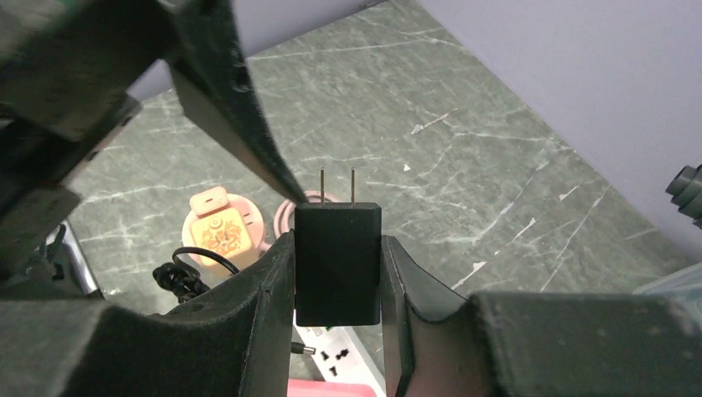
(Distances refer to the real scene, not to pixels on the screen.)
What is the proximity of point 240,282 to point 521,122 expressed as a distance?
0.636m

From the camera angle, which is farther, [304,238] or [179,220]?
[179,220]

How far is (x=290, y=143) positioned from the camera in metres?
0.555

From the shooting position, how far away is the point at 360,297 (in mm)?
145

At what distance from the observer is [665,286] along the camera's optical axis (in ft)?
1.261

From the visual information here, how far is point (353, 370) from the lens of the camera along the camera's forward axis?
393mm

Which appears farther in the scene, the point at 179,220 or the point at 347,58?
the point at 347,58

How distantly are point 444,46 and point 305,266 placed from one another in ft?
2.142

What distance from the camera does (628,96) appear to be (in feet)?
1.653

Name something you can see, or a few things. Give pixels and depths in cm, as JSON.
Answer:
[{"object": "black two-prong plug adapter", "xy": [338, 273], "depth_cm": 14.3}]

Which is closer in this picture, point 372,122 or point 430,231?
point 430,231

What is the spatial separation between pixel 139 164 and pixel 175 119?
89 millimetres

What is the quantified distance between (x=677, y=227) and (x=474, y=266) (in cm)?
32.7

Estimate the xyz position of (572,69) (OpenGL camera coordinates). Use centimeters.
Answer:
(33.2, 19.7, -54.9)

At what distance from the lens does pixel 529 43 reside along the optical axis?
587mm

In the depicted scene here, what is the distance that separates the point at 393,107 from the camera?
0.606 metres

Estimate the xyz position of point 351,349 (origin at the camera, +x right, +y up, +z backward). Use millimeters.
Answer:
(-7, -170, -399)

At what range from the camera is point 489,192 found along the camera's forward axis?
556mm
